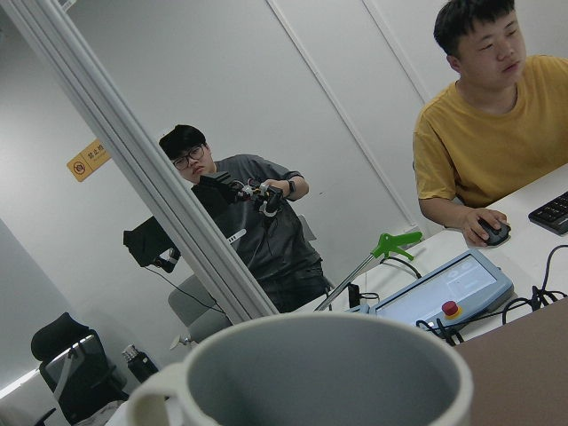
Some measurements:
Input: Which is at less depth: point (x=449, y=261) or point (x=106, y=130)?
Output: Depth-wise, of point (x=449, y=261) and point (x=106, y=130), the nearer is point (x=106, y=130).
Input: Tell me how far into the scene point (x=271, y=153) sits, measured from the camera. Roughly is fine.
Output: The camera sees point (x=271, y=153) at a depth of 2.5 m.
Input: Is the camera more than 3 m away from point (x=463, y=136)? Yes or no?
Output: no
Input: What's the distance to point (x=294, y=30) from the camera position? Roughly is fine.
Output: In this image, the depth of point (x=294, y=30) is roughly 2.3 m.
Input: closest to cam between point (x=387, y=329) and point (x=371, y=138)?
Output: Of point (x=371, y=138) and point (x=387, y=329), the one nearer the lens is point (x=387, y=329).
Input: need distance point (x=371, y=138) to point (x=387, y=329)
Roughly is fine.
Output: From point (x=371, y=138) to point (x=387, y=329) it is 2.4 m.
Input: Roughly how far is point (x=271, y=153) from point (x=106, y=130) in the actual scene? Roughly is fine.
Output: A straight line from point (x=271, y=153) to point (x=106, y=130) would be 2.0 m long.
